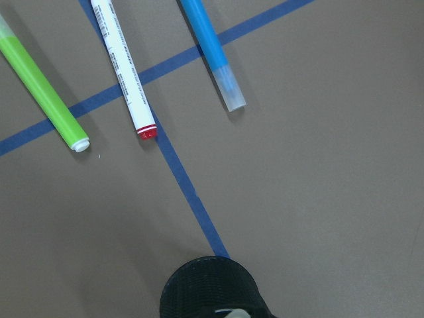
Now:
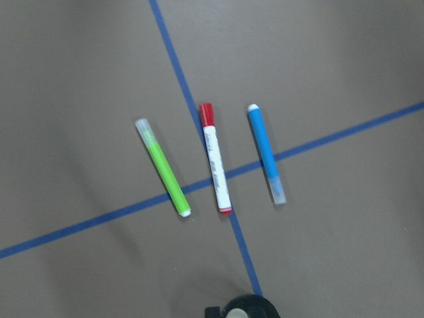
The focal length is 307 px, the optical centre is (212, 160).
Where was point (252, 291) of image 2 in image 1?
[212, 251]
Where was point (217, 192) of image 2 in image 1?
[128, 103]
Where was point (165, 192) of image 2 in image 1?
[45, 117]
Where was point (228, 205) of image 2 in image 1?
[151, 122]
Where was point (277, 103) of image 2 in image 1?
out of view
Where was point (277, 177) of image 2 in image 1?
[226, 67]
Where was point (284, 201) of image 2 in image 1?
[243, 103]
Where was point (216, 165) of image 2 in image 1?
[119, 58]
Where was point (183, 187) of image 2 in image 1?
[71, 105]
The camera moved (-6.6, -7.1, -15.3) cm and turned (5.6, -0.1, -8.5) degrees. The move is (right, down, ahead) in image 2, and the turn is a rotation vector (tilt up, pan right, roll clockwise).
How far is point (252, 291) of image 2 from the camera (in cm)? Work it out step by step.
Match in image 1: (212, 251)
Lens distortion: small
With the camera's turn undone = (212, 251) rotated by (-5.6, 0.1, 8.5) degrees = (196, 284)
Shift in x = 196 − 252 = -56 px
Pixels from centre = 196 − 212 = -16 px
Depth = (focal length × move right − pixels from centre × move ahead) ÷ shift = (307 × (-6.6) − (-16) × (-15.3)) ÷ (-56) = (-2026.2 − 244.8) ÷ (-56) = -2271 ÷ (-56) = 40.6 cm
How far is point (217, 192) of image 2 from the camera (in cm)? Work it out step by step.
Match in image 1: (128, 103)
Lens distortion: small
With the camera's turn undone = (128, 103) rotated by (-5.6, 0.1, 8.5) degrees = (137, 122)
Shift in x = 137 − 217 = -80 px
Pixels from centre = 137 − 212 = -75 px
Depth = (focal length × move right − pixels from centre × move ahead) ÷ shift = (307 × (-6.6) − (-75) × (-15.3)) ÷ (-80) = (-2026.2 − 1147.5) ÷ (-80) = -3173.7 ÷ (-80) = 39.7 cm
